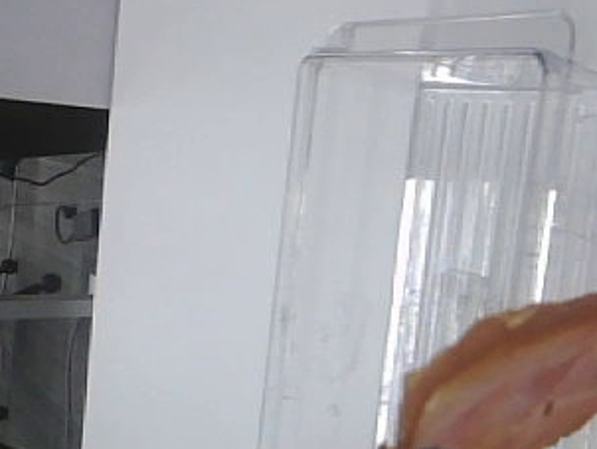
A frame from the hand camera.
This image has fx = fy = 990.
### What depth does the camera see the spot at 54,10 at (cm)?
Measured from the camera, the spot at 54,10 is 67.6 cm away.

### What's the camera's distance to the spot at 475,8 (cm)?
The camera is separated from the spot at 475,8 by 35.9 cm.

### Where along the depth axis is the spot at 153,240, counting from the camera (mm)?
The camera sees the spot at 153,240 at a depth of 615 mm.

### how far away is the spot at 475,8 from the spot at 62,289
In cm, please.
distance from the spot at 62,289 to the spot at 475,8 is roughly 306.4 cm

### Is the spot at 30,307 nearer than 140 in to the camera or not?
Yes.

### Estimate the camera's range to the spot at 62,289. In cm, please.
The distance from the camera to the spot at 62,289 is 329.4 cm.

